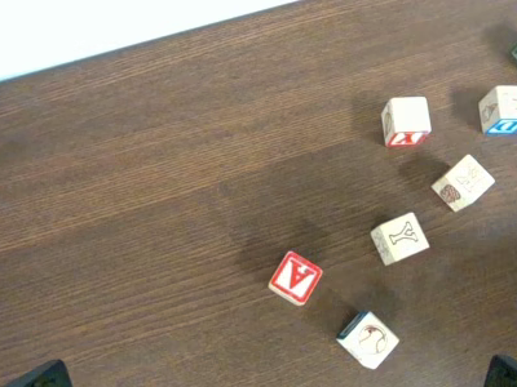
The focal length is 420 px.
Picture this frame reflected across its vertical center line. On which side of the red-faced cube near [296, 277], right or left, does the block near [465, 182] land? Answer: left
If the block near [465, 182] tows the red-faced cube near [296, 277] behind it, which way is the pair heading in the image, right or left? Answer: right
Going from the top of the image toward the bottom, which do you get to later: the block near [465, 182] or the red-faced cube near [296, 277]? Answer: the red-faced cube
